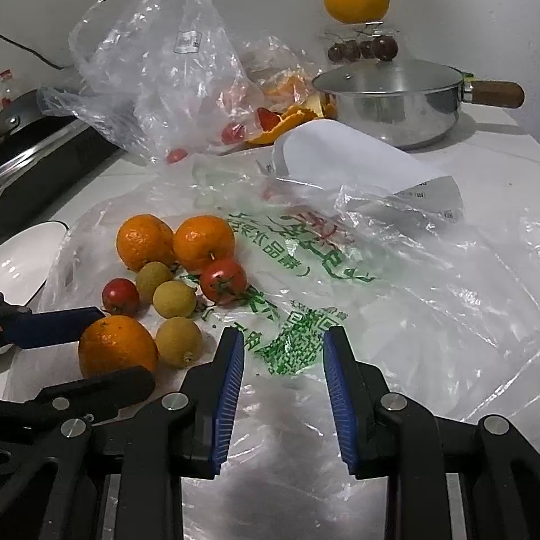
If the orange seen at 112,343 and the red tomato seen at 224,280 exchange spots in this image, where does the red tomato seen at 224,280 sit relative to the orange seen at 112,343, right or left?
left
Turning the photo upside down by flipping it top to bottom, on which side would the pan seen at 407,103 appear, left or right?
right
